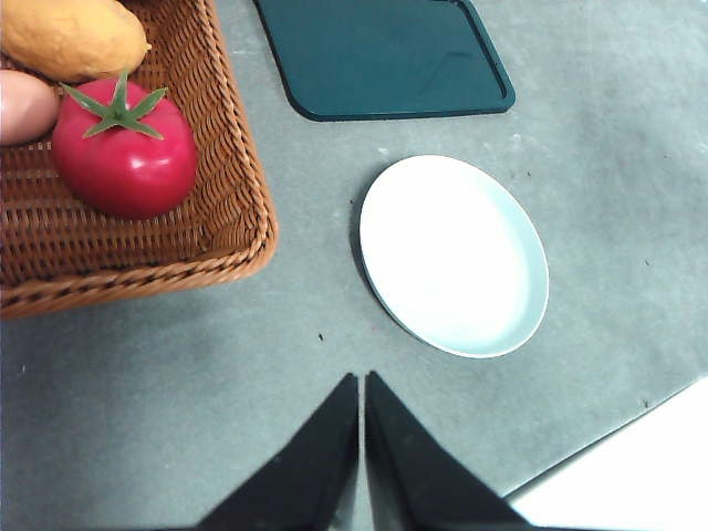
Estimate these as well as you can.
The in-plane displacement between the gripper axis and the wicker basket seen at (233,188) amounts to 0.086 m left and 0.003 m up.
The tomato seen at (125,165) lies ahead of the gripper tips, along the gripper axis, by 0.176 m.
The lateral correction needed for the tomato seen at (125,165) is to the left.
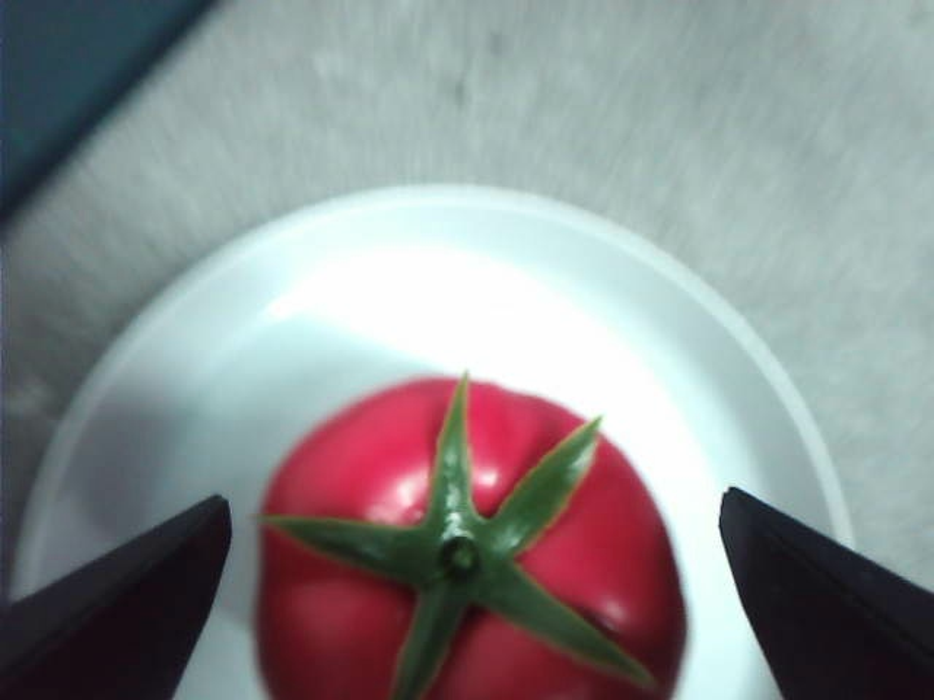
The in-plane displacement between the gripper axis and the plate seen at (175,379) amounts to 0.075 m left and 0.007 m up.
The plate seen at (175,379) lies ahead of the gripper tips, along the gripper axis, by 0.045 m.
